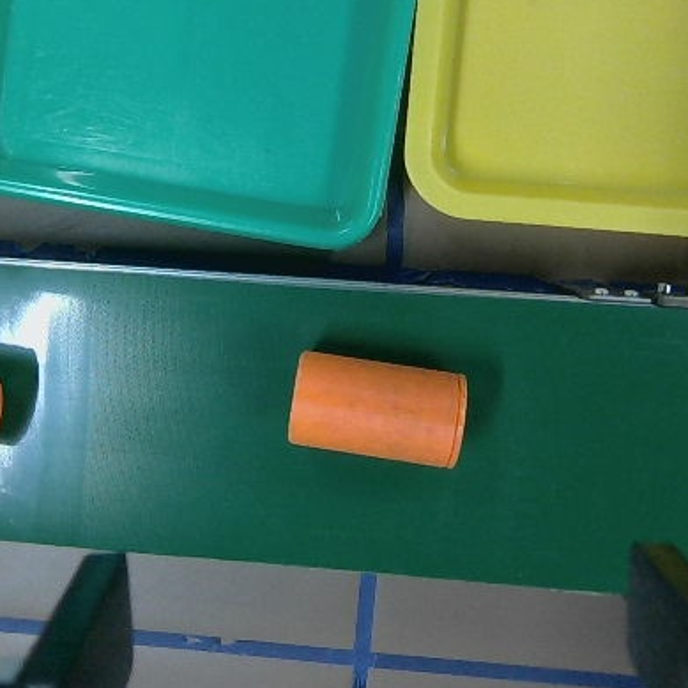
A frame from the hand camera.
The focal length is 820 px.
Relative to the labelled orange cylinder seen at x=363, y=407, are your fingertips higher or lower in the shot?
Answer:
The fingertips are lower in the shot.
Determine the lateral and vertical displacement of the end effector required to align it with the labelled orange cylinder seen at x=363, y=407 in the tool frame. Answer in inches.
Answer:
It's 0.5 in right and 1.3 in down.
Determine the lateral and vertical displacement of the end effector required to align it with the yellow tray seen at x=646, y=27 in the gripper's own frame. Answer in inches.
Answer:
Move 6.8 in right and 6.3 in up.
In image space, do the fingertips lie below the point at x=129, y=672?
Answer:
No.
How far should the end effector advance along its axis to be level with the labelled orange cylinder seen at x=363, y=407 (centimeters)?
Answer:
About 23.3 cm, forward only.
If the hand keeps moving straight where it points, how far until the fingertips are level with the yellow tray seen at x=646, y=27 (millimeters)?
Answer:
316 mm more.
